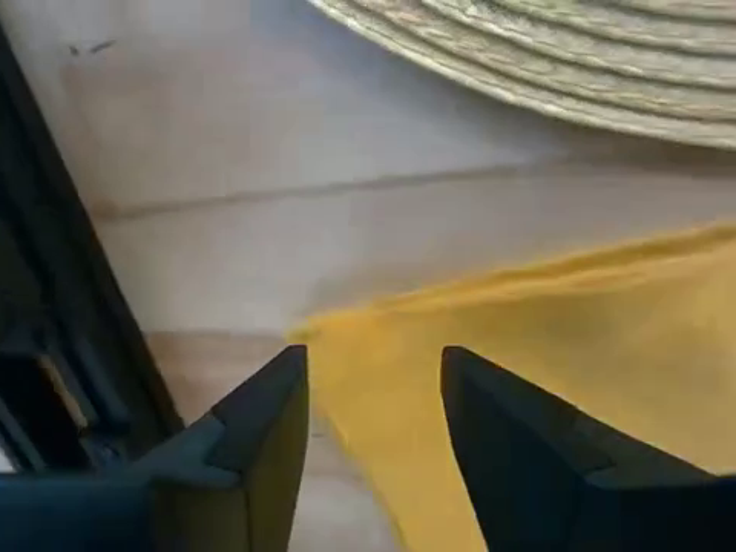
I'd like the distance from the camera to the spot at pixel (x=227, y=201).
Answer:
Looks like 134 mm.
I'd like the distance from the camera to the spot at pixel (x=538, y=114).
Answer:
Looks like 107 mm.
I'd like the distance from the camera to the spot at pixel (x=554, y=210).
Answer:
Looks like 116 mm.
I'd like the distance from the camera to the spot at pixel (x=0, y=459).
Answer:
Looks like 229 mm.
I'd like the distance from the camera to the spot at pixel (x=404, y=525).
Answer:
Looks like 190 mm.
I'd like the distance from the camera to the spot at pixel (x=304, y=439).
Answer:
Looks like 96 mm.
